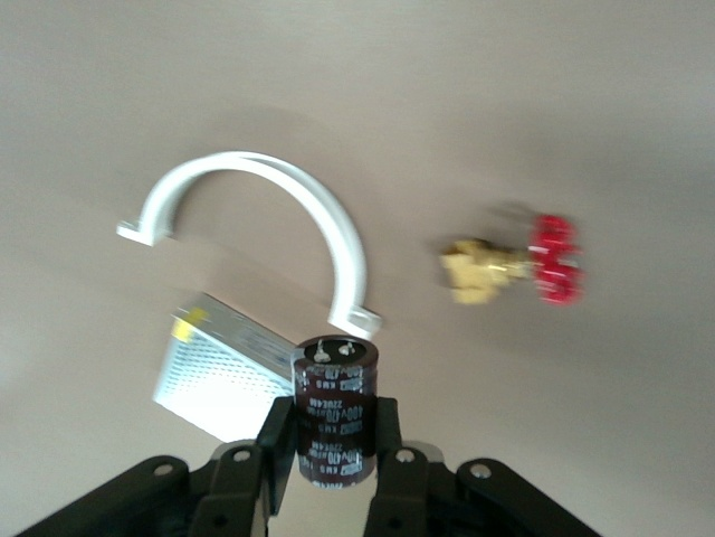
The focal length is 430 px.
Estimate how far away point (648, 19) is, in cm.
21.0
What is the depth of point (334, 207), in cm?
28.2
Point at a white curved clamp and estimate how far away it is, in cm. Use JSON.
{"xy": [326, 209], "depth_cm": 27.1}
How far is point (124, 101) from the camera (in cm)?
29.7
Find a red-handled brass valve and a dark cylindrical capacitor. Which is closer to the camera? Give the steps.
Red-handled brass valve: at (520, 262), depth ≈ 25.2 cm
Dark cylindrical capacitor: at (333, 408), depth ≈ 14.0 cm
Depths: 14.0 < 25.2
Answer: dark cylindrical capacitor
